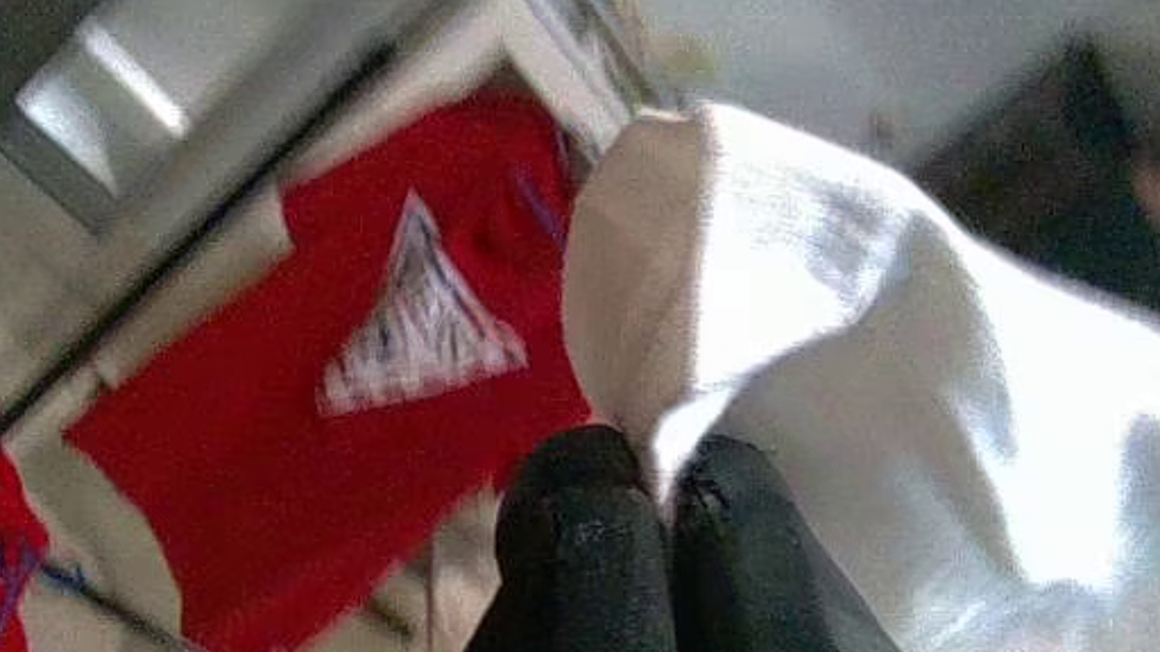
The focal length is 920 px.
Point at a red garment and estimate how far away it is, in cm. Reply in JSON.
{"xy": [300, 442], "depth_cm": 86.9}
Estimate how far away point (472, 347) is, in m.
0.831
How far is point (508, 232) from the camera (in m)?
0.832
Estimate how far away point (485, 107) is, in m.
0.862
